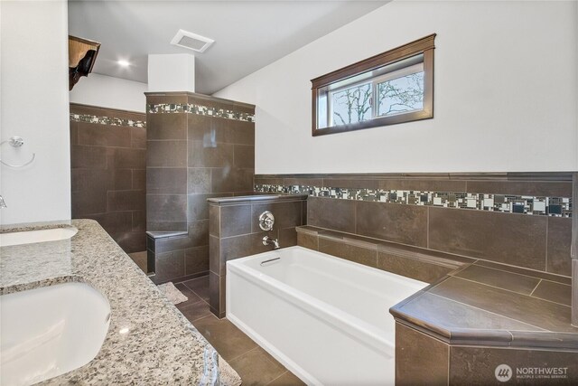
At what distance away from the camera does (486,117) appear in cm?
174

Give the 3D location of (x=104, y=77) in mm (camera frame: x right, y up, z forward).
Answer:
(-2621, 1641, 3795)

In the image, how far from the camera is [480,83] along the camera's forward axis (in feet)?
5.76

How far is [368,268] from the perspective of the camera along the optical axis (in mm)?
2139

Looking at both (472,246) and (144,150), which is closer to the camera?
(472,246)

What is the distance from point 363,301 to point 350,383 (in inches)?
29.7

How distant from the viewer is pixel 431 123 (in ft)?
6.57

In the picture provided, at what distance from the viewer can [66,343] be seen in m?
0.71

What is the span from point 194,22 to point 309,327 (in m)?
2.86

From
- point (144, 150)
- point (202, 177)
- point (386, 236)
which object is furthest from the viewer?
point (144, 150)

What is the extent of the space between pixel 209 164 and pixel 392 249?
235 centimetres

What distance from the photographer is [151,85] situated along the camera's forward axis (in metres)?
3.33

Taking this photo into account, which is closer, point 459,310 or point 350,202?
point 459,310

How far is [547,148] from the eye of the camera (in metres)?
1.53

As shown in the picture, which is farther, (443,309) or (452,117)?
(452,117)

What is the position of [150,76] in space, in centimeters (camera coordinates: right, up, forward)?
(-173, 145, 333)

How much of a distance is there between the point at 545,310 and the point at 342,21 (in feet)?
8.51

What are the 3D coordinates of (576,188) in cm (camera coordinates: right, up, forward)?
(111, 2, 103)

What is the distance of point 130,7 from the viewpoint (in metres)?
2.39

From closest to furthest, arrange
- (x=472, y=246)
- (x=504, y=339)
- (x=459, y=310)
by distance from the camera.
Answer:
(x=504, y=339) < (x=459, y=310) < (x=472, y=246)

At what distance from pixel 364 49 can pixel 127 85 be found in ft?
11.4

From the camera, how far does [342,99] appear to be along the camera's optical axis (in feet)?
8.87

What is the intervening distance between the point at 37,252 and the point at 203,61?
3.06 m
